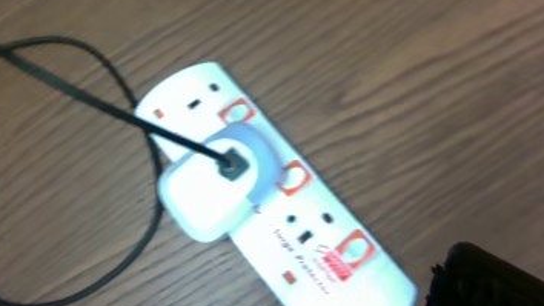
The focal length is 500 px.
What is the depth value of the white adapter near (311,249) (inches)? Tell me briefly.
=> It's 11.4 in away.
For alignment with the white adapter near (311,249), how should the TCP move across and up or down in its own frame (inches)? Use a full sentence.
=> It's 2.4 in right and 5.4 in down in the gripper's frame.
